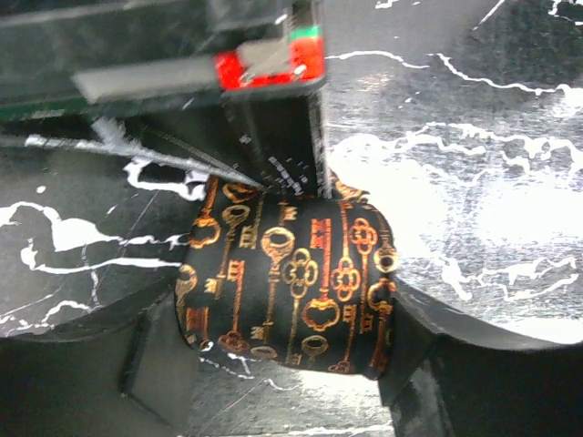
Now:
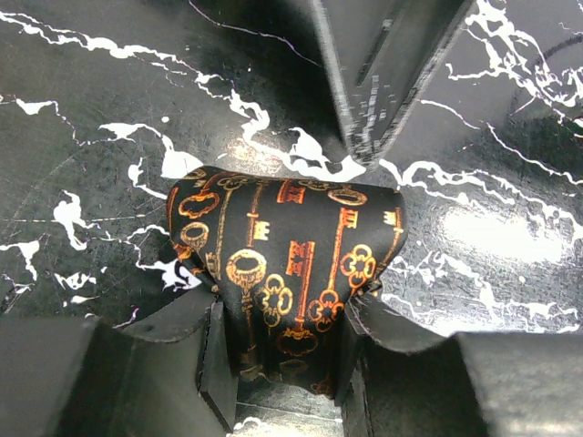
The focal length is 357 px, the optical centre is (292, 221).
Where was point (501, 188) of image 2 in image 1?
[464, 136]
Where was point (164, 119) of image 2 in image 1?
[39, 190]
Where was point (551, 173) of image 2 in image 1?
[538, 93]
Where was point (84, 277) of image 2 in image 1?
hidden
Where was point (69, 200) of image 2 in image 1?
out of view
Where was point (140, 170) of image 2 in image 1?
[34, 251]
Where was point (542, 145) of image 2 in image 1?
[524, 57]
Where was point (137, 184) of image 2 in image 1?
[35, 266]
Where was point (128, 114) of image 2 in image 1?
[2, 196]
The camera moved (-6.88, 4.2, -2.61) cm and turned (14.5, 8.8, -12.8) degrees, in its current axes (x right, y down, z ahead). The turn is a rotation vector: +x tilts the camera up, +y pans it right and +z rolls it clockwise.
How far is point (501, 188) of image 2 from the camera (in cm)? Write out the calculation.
Match in image 1: (464, 136)
Lens distortion: small
With the camera's turn undone = (464, 136) rotated by (-14.5, -8.8, 12.8) degrees = (402, 261)
Disparity in x = 402 - 501 = -99 px
Pixels from centre = 402 - 292 = 110 px
Depth = (focal length * move right - pixels from centre * move ahead) / disparity = (357 * (-6.88) - 110 * (-2.61)) / (-99) = (-2456.16 - (-287.1)) / (-99) = -2169.06 / (-99) = 21.9 cm
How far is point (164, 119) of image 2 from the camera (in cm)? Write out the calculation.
Match in image 1: (39, 190)
Lens distortion: small
With the camera's turn undone = (39, 190) rotated by (-14.5, -8.8, 12.8) degrees = (-45, 213)
Disparity in x = -45 - 164 = -209 px
Pixels from centre = -45 - 292 = -337 px
Depth = (focal length * move right - pixels from centre * move ahead) / disparity = (357 * (-6.88) - (-337) * (-2.61)) / (-209) = (-2456.16 - 879.57) / (-209) = -3335.73 / (-209) = 16.0 cm
